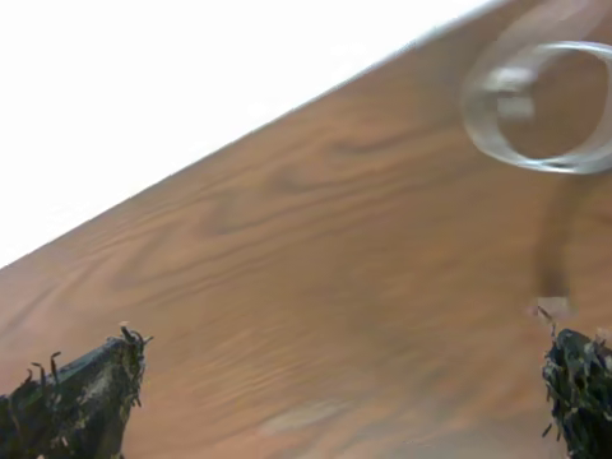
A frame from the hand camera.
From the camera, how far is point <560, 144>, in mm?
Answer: Around 336 millimetres.
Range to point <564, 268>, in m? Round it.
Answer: Around 0.31 metres.
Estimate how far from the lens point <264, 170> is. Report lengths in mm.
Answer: Around 461 millimetres.
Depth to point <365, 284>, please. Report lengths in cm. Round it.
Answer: Around 38 centimetres.
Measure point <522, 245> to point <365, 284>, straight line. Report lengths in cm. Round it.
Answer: Around 14 centimetres.
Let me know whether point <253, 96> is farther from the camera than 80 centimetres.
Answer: No.
